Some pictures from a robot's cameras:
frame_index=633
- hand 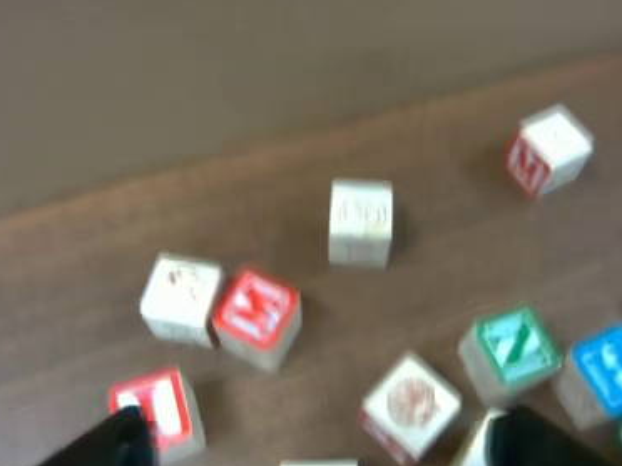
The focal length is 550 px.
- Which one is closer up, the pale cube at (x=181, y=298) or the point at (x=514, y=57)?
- the pale cube at (x=181, y=298)
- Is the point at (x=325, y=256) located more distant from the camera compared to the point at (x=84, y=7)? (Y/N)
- Y
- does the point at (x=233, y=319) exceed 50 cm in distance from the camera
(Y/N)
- N
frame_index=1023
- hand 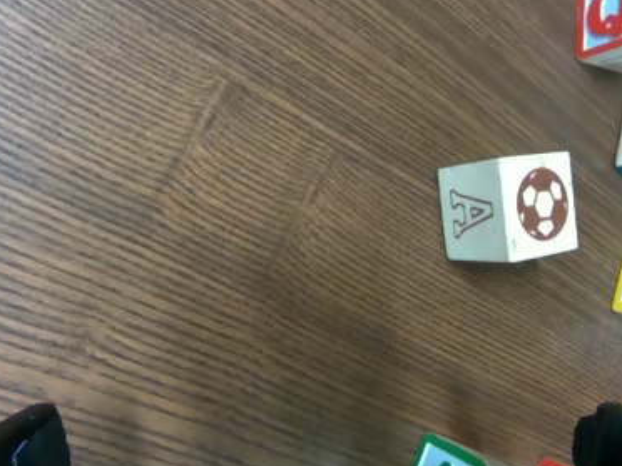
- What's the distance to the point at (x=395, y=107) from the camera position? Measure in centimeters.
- 17.2 cm
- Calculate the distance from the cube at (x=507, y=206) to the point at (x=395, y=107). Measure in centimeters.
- 4.8 cm
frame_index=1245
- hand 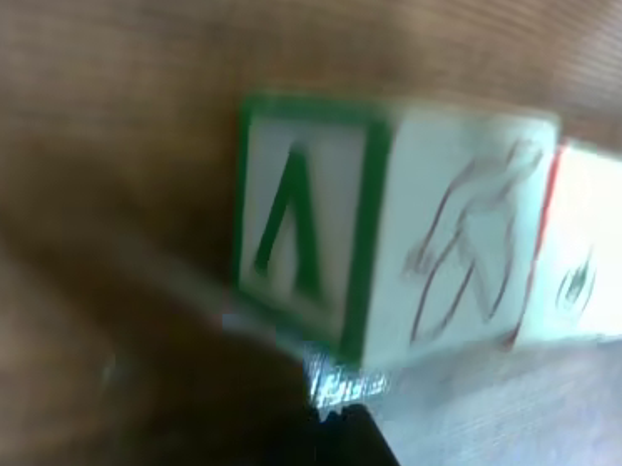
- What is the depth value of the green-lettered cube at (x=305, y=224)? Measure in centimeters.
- 6.3 cm
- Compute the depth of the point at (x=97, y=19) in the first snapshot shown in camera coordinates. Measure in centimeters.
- 23.8 cm
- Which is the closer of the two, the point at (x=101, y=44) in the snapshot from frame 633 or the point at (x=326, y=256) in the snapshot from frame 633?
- the point at (x=101, y=44) in the snapshot from frame 633
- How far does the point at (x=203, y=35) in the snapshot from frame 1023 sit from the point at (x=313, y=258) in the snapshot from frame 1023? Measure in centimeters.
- 6.9 cm
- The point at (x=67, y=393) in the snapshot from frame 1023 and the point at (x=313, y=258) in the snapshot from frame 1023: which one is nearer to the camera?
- the point at (x=67, y=393) in the snapshot from frame 1023
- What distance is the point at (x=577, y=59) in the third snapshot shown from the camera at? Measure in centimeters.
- 12.2 cm
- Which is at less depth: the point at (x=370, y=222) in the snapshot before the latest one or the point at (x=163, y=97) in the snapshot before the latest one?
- the point at (x=163, y=97) in the snapshot before the latest one
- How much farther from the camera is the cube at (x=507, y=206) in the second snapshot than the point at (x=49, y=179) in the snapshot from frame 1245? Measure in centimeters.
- 8.9 cm
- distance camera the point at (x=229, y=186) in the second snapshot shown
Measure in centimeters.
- 15.0 cm
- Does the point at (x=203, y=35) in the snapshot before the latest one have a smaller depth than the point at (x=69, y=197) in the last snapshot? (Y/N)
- N
